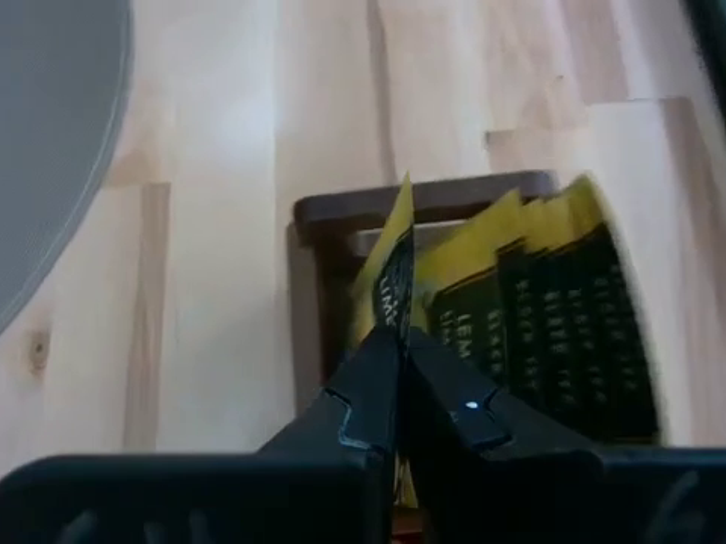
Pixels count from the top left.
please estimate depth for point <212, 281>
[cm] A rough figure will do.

19

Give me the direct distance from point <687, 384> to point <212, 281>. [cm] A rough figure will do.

18

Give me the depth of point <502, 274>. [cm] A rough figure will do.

11

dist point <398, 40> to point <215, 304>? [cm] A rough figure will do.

14

